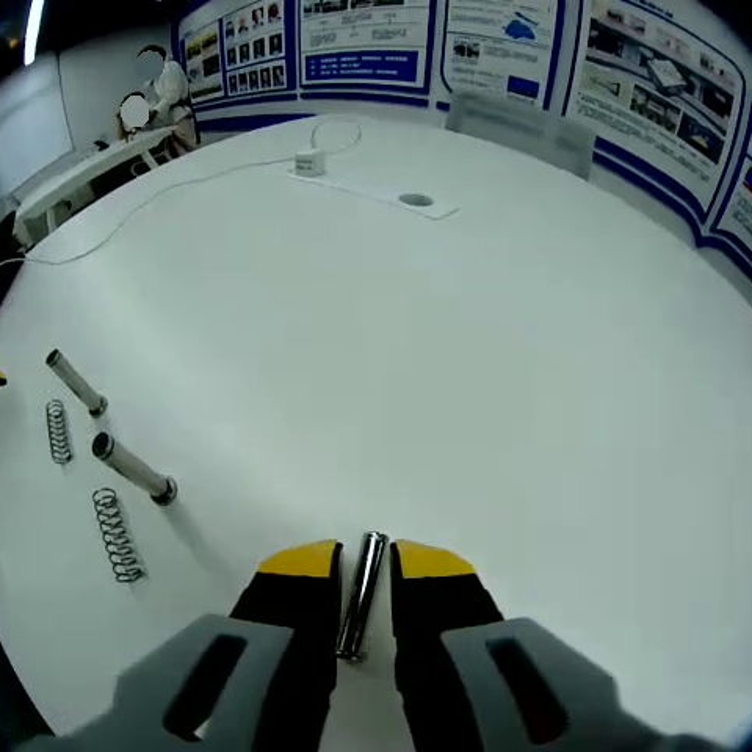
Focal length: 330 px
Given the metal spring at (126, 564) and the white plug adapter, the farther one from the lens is the white plug adapter.
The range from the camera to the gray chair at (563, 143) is 23.7 inches.
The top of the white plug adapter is 1.5 inches above the table.
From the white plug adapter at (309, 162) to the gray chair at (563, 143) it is 29.5 inches.
